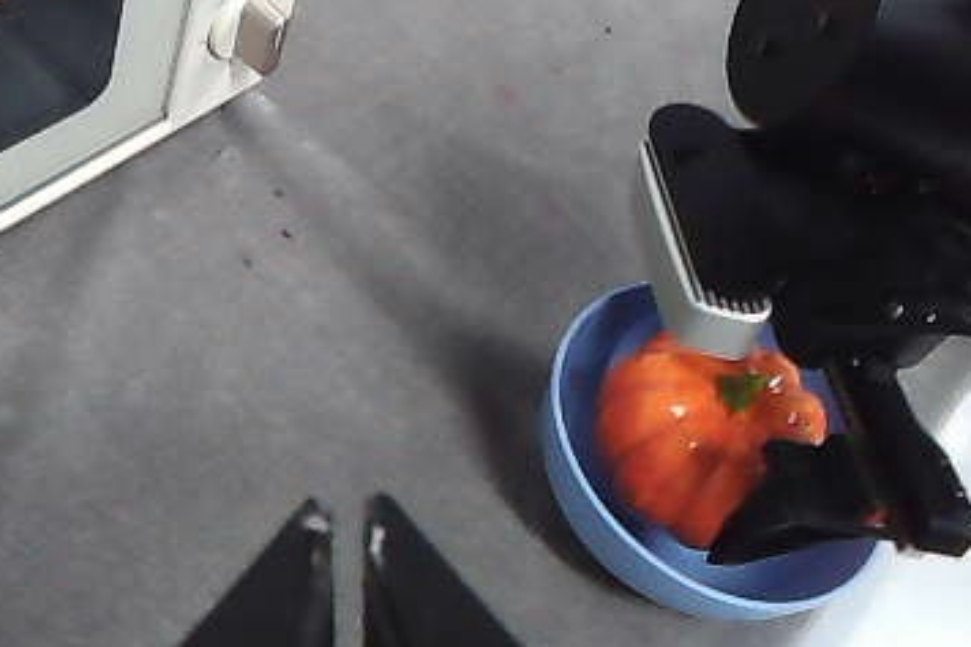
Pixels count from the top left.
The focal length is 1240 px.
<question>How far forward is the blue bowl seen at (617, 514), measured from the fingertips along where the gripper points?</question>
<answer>About 29.3cm, forward only.</answer>
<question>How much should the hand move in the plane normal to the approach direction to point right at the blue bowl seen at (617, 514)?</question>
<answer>Shift 10.2cm right and 19.3cm down.</answer>
